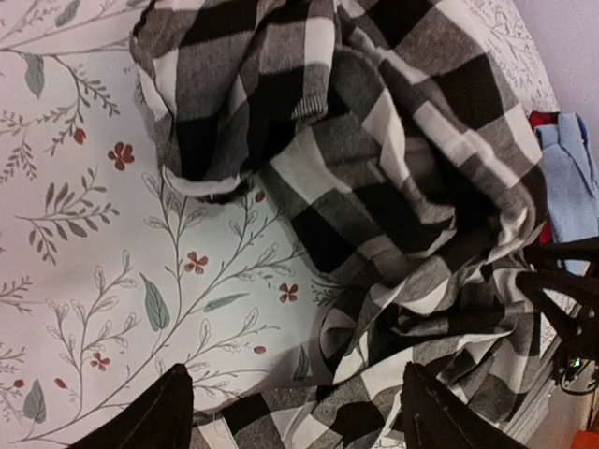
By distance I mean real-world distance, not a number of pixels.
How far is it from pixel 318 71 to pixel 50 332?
0.663 feet

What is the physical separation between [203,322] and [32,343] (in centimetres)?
11.2

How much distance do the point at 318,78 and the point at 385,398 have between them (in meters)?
0.186

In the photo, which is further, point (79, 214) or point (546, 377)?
point (546, 377)

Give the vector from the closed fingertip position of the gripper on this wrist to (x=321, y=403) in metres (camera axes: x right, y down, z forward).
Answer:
(0.015, 0.058, 0.076)

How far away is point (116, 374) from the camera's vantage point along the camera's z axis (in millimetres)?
155

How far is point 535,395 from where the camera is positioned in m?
0.344

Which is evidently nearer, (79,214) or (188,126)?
(188,126)

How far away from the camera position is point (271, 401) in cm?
18.1

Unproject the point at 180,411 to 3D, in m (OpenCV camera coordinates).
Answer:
(-0.035, 0.058, 0.081)

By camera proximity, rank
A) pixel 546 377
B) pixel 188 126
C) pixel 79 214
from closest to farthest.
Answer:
pixel 188 126
pixel 79 214
pixel 546 377

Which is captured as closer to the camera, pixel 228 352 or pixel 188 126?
pixel 188 126

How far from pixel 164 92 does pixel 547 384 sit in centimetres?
61.8

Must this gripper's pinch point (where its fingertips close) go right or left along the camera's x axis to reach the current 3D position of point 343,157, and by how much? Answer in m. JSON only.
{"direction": "right", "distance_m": 0.022}

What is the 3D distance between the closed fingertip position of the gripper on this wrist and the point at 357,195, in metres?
0.093

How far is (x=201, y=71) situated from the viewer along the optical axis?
0.127 m

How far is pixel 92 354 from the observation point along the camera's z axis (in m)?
0.151

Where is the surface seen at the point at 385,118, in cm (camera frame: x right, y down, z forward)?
(3.8, -4.3, 12.7)

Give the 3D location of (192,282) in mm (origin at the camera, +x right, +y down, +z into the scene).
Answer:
(-62, 37, 180)

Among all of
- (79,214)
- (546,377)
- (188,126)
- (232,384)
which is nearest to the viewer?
(188,126)

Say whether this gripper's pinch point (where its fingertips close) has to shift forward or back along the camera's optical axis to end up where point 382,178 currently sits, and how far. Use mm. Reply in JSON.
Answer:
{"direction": "forward", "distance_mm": 51}

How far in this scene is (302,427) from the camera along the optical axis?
0.561 feet

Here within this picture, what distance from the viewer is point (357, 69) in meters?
0.130

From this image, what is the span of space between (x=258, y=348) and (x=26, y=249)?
0.158 meters

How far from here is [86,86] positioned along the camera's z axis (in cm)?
16.0

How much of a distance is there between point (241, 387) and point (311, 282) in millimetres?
84

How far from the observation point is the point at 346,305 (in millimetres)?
217
